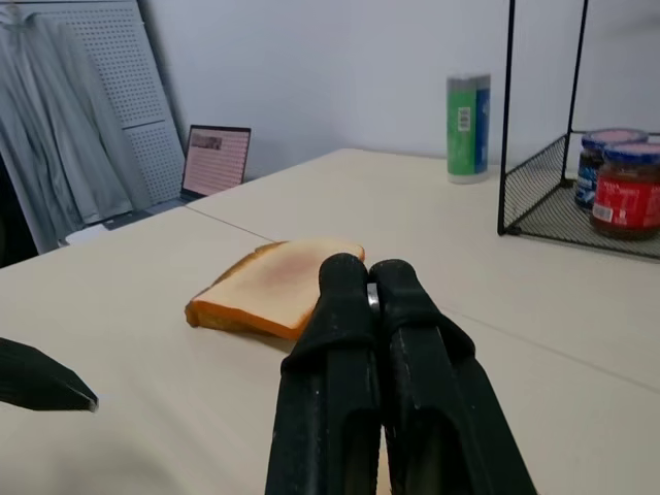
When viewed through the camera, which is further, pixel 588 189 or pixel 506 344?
pixel 588 189

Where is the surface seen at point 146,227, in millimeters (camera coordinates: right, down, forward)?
(-274, -34, 617)

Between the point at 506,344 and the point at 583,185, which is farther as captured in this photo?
the point at 583,185

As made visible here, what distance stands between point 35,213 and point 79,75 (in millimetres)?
441

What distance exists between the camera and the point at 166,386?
0.286 m

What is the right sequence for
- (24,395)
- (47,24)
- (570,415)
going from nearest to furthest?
(24,395), (570,415), (47,24)

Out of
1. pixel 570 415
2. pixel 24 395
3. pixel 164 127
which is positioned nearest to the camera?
pixel 24 395

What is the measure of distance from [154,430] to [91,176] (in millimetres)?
1232

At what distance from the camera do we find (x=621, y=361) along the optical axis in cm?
25.2

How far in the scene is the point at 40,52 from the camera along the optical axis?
1.124 meters

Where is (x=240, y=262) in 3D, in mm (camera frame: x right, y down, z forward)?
(-87, 14, 415)

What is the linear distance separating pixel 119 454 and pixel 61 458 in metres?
0.037

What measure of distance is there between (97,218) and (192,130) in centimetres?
42.4

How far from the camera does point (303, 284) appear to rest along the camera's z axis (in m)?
0.330

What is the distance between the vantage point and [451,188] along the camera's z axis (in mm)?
567

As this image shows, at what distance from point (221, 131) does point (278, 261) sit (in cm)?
83.1

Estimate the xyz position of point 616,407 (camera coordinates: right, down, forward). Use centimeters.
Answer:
(16.1, 8.8, 22.3)

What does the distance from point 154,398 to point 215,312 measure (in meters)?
0.076

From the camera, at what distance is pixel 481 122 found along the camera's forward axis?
0.532 meters

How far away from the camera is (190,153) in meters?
1.214

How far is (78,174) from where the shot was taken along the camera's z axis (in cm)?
122.6

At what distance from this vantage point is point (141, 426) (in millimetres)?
256

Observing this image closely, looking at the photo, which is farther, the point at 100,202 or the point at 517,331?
the point at 100,202
